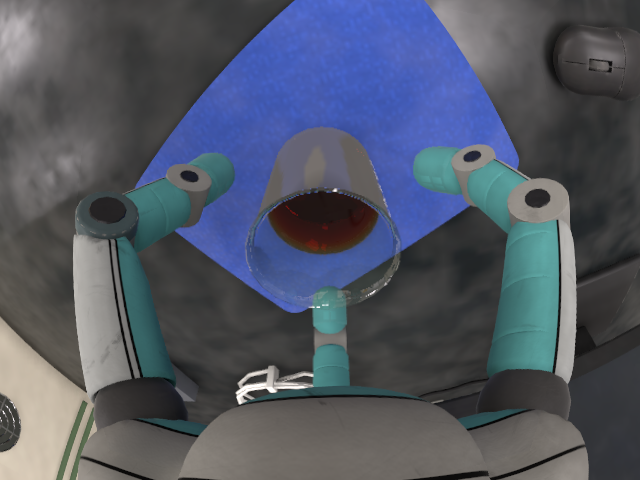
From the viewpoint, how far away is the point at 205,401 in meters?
0.49

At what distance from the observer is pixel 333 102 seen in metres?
0.19

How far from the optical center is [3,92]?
158mm

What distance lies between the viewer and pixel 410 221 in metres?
0.24

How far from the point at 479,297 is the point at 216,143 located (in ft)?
0.99

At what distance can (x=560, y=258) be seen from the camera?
64 millimetres

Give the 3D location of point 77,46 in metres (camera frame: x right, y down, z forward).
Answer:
(-0.184, -0.146, 0.151)

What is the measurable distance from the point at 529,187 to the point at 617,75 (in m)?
0.18

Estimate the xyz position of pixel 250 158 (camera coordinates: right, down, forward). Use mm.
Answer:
(-50, -58, 213)

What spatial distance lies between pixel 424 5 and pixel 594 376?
38.7 centimetres

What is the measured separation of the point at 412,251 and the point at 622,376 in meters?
0.30

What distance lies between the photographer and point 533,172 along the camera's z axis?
0.711ft

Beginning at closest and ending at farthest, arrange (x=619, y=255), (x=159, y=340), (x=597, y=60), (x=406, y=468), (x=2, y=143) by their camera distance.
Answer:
(x=406, y=468) → (x=159, y=340) → (x=597, y=60) → (x=2, y=143) → (x=619, y=255)

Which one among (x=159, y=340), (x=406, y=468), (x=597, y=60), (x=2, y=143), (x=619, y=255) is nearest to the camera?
(x=406, y=468)

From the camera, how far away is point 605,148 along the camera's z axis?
195 mm

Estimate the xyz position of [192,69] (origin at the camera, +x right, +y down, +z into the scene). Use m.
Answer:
(-0.086, -0.115, 0.175)

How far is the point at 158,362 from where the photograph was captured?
6.1 centimetres

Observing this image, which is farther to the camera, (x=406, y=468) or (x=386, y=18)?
(x=386, y=18)

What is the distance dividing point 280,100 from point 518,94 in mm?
173

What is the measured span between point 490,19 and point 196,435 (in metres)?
0.25

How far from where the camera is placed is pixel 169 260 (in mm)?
278

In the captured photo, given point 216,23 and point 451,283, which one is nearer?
point 216,23

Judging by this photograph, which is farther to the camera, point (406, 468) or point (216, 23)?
point (216, 23)
